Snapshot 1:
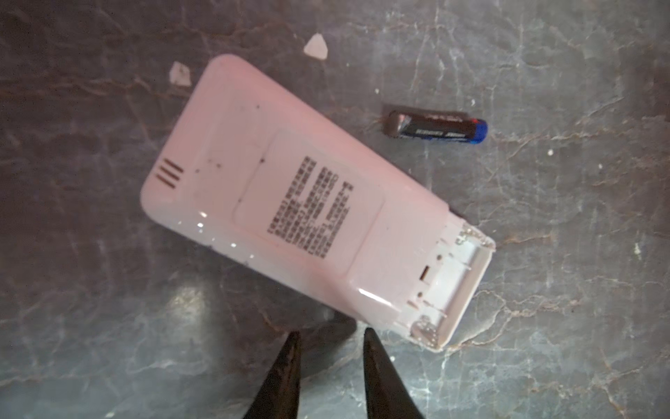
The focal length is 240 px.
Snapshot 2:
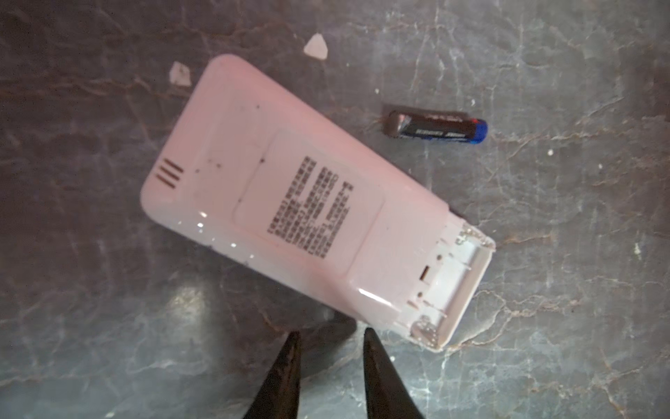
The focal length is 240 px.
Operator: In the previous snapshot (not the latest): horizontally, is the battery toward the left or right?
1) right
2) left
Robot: 1)
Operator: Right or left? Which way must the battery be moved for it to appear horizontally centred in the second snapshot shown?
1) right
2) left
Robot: 2)
